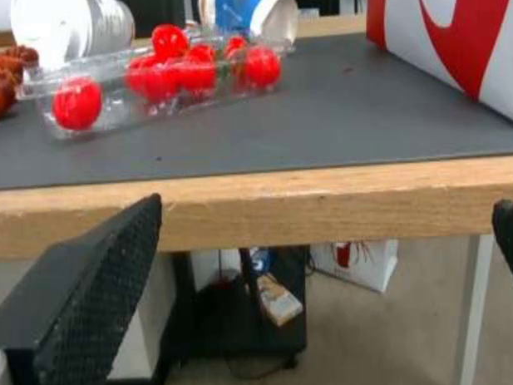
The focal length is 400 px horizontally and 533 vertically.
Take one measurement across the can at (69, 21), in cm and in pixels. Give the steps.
True size ≈ 15.3 cm
Opposite edges: (11, 21), (134, 21)
Apparent size = 134 - 11 = 123 px
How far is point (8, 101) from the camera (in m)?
0.33
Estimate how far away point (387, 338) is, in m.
1.20
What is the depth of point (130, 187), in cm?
21.4
